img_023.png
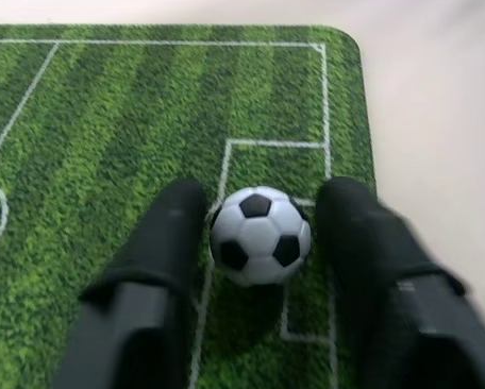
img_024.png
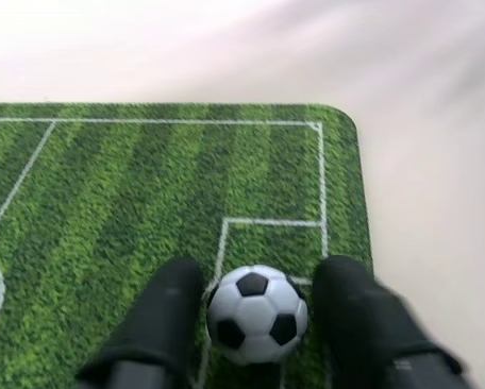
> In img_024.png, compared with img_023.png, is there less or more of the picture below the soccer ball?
Less.
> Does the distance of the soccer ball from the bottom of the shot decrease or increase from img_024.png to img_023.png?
Increase.
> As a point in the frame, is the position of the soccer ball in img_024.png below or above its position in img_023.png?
Below.
